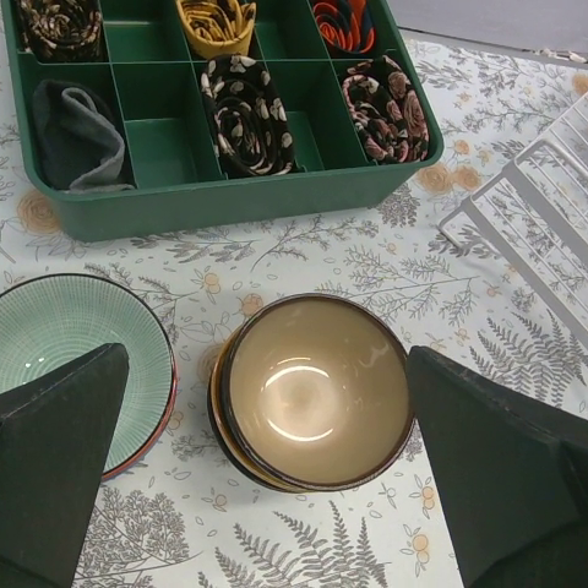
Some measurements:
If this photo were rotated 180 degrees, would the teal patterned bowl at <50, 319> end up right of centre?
yes

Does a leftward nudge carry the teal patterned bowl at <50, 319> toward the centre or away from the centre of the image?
away from the centre

